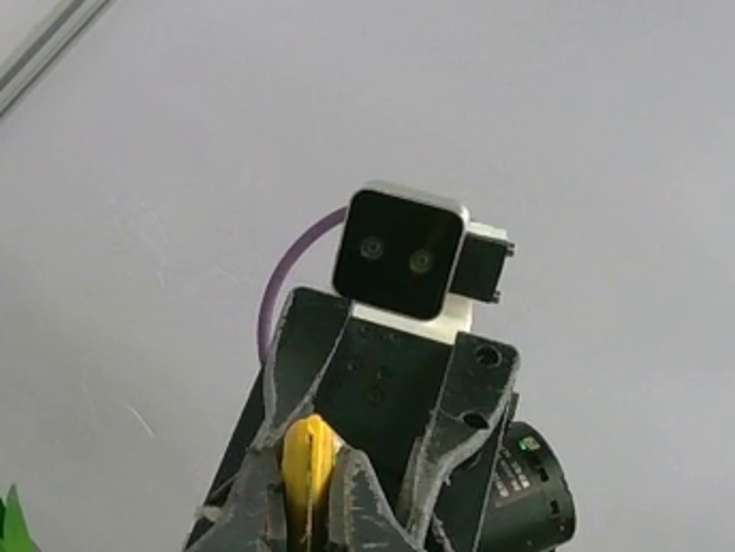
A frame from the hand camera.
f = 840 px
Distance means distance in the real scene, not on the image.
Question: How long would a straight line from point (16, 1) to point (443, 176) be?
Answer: around 463 mm

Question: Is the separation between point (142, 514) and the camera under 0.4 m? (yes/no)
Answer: no

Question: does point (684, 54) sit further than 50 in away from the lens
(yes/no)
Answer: no

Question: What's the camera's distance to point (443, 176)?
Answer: around 875 mm

